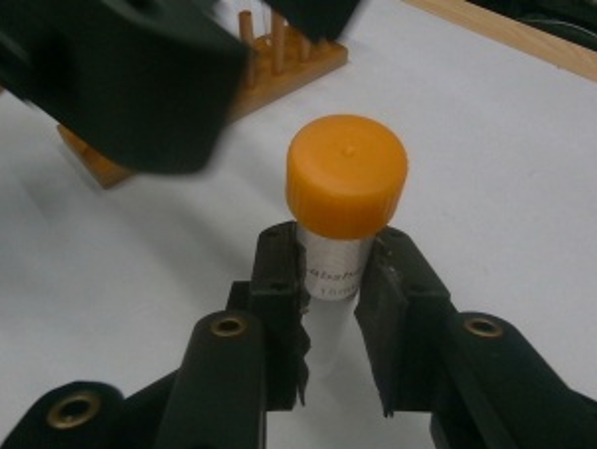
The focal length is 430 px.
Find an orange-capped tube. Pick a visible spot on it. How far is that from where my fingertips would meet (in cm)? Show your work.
Where the fingertips would meet: at (322, 262), depth: about 11.2 cm
Orange-capped tube: at (348, 159), depth: about 5.7 cm
Forward = object depth - fingertip depth = 5.7 - 11.2 = -5.5 cm
Right of the fingertips: about -0.1 cm
Down from the fingertips: about -1.7 cm
Total distance = sqrt(forward^2 + right^2 + down^2) = sqrt((-5.5)^2 + (-0.1)^2 + (-1.7)^2) = 5.8 cm
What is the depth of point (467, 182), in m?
0.297
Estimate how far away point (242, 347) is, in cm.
6.6
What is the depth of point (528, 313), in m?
0.236
